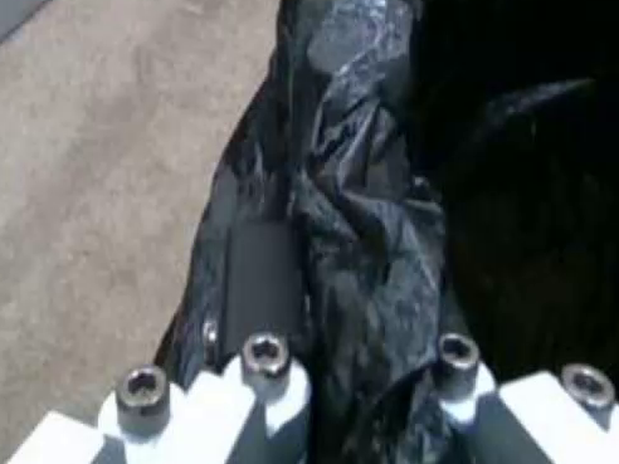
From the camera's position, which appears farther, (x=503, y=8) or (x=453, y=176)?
(x=453, y=176)

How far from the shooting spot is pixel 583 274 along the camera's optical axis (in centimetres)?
23.7

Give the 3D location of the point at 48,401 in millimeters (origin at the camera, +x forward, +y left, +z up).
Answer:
(445, 194, -95)

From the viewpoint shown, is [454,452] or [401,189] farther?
[401,189]

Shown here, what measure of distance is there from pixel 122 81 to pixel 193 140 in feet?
0.342

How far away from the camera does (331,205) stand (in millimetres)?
113

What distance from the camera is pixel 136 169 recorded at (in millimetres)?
600

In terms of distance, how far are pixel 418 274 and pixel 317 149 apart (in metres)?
0.027

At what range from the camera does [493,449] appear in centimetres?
9.0

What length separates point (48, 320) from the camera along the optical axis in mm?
482

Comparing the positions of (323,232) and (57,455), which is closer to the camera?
(57,455)

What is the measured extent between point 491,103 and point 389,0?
0.284 feet

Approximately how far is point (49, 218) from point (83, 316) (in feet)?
0.299

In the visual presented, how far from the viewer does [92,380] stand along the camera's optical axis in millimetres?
463

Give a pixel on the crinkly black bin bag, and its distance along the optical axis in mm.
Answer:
[542,76], 205 mm

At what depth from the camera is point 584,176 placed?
0.223 metres

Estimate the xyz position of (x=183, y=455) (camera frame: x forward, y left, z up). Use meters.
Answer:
(0.077, 0.016, -0.021)

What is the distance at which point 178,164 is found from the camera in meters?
0.619
